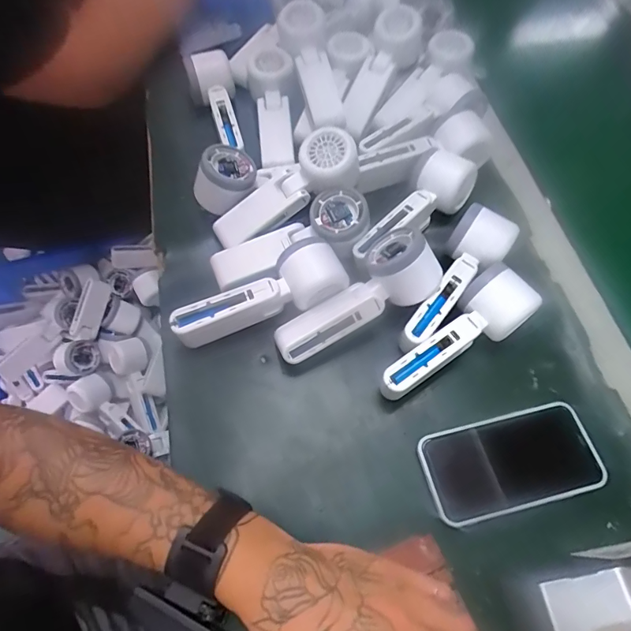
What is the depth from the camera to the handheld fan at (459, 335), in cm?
40.0
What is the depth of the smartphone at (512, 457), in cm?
37.6
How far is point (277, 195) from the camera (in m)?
0.43
